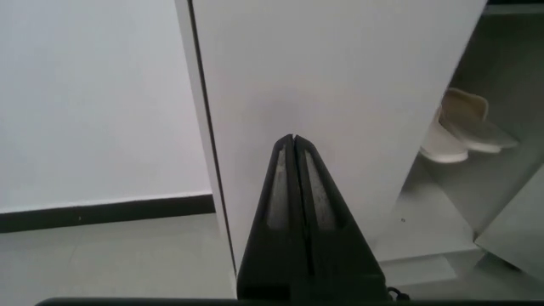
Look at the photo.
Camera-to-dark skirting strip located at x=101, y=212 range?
76 cm.
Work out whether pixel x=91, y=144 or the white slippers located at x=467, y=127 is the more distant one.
Pixel x=91, y=144.
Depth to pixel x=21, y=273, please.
70 cm.
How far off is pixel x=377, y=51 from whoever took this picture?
26 cm.
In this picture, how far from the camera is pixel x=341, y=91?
28 cm.
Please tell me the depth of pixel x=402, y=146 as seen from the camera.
35 cm.
